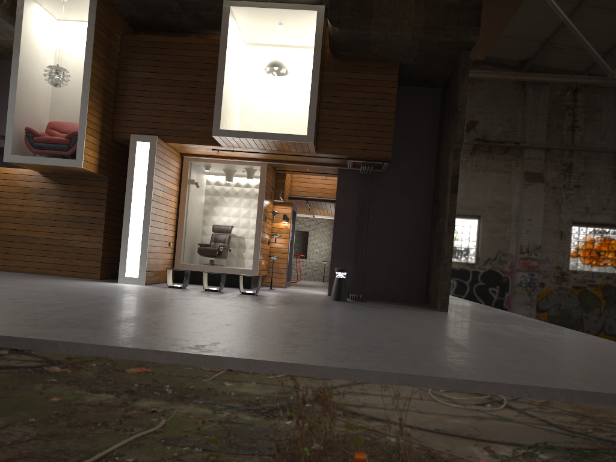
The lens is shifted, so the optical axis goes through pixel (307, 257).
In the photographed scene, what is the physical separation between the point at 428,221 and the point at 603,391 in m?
8.81

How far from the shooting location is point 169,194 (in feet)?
39.5

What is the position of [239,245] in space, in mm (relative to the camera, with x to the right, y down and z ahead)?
(-1848, -335, 14291)

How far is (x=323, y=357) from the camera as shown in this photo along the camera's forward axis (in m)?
4.31

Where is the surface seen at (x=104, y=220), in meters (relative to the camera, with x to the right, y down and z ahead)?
(-4.39, -0.80, 11.52)

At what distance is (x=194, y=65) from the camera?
11.4m

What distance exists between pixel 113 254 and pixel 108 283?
152 centimetres

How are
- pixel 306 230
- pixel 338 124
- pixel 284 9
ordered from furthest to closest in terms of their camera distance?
pixel 306 230 > pixel 338 124 > pixel 284 9

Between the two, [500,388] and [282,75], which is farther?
[282,75]

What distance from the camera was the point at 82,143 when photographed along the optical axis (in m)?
10.4

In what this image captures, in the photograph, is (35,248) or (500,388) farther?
(35,248)

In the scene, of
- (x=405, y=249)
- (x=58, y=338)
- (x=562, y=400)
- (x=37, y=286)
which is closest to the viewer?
(x=562, y=400)

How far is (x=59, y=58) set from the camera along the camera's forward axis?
11654mm

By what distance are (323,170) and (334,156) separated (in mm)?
1897

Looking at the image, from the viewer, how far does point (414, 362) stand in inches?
175

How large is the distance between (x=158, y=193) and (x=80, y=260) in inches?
89.5

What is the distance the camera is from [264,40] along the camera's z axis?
11.9m

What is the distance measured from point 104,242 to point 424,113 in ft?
25.7

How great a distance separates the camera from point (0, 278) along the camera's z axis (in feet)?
31.9

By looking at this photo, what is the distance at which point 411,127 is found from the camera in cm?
1253

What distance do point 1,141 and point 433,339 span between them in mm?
11922

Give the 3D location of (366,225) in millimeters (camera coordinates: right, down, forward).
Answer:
(1297, -702, 11783)

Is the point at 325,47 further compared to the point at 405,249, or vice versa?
the point at 405,249
